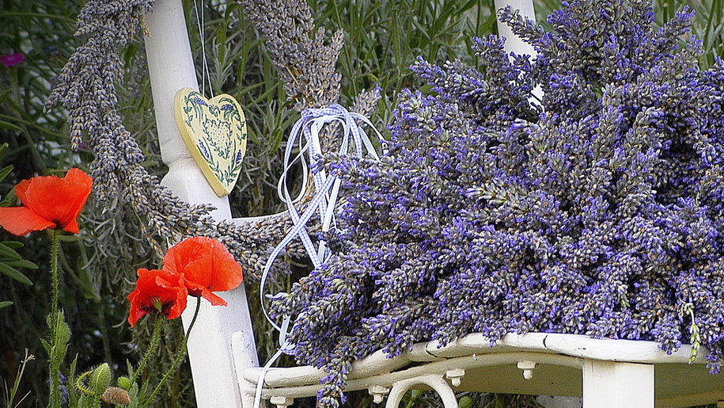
Guess how far the chair seat at pixel (547, 365) is from the lens.
(A) 1.252m
(B) 0.881m
Answer: (B)
Going by depth from the camera, is the ceramic heart ornament at pixel (213, 135) the nearer one relative to the spot at (714, 121)?
(A) No
(B) Yes
Answer: (A)
Work out how far the white ribbon at pixel (316, 203) is from the camera's viewpoint.
(A) 1.056m
(B) 0.584m
Answer: (A)
How far into the scene is the spot at (619, 240), counting from the camera?
(A) 0.844m
(B) 1.752m
(C) 1.216m
Answer: (A)
Is the spot at (635, 52) out past 0.4m from the camera?
(A) No
(B) Yes
Answer: (B)
For this image, determine the depth of the spot at (621, 165).
(A) 0.850m
(B) 1.849m
(C) 1.254m
Answer: (A)
Distance between the spot at (619, 240) and the white ribbon at pixel (316, 203) please
(A) 1.419m
(B) 0.141m
(C) 0.304m
(D) 0.657m
Answer: (C)
